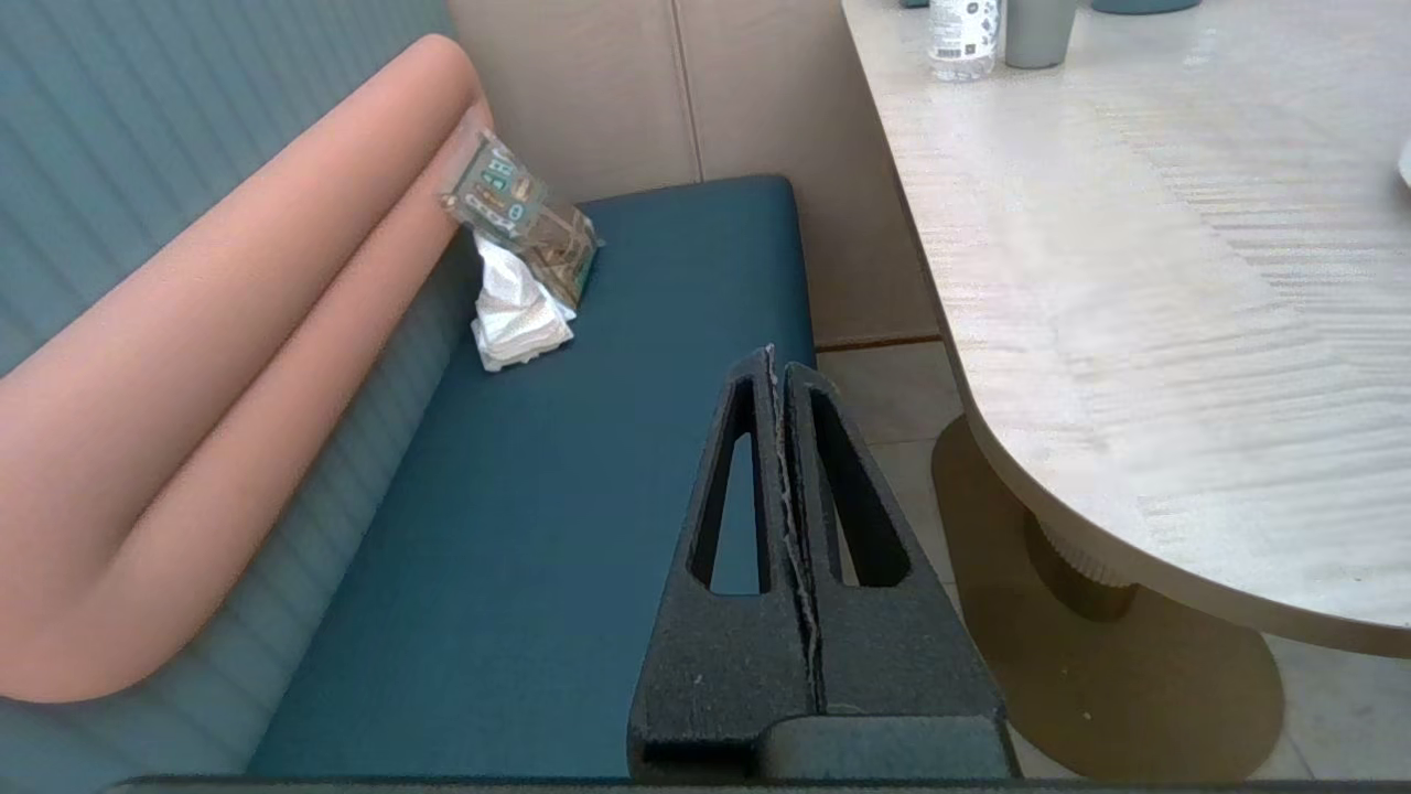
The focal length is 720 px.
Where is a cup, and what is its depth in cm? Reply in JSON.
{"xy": [1026, 40], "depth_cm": 74.8}
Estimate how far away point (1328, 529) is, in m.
0.296
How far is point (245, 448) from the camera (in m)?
0.638
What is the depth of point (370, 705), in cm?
65.8
